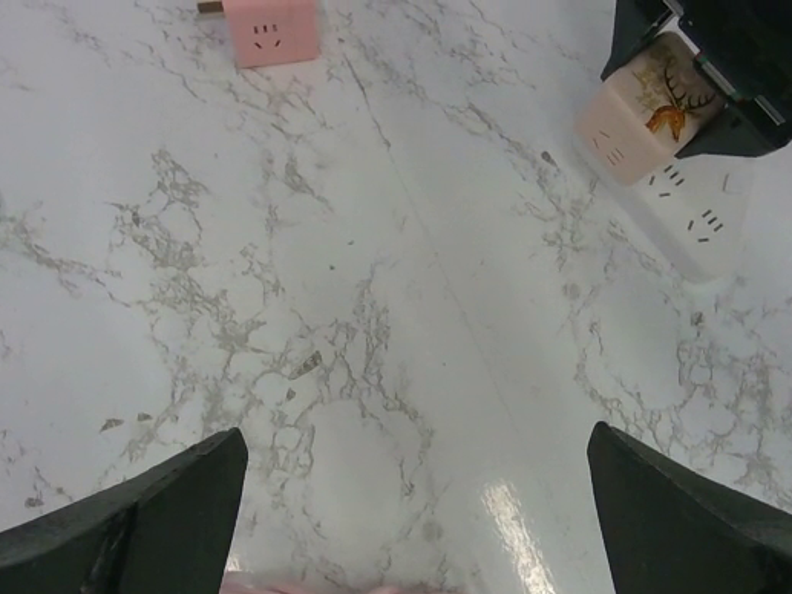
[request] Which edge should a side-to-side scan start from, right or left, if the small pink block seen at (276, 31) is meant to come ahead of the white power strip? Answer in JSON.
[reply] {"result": "left"}
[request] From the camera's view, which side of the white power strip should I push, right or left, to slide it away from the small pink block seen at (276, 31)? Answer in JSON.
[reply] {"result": "left"}
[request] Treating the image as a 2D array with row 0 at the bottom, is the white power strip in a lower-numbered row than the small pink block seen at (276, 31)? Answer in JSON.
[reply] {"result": "yes"}
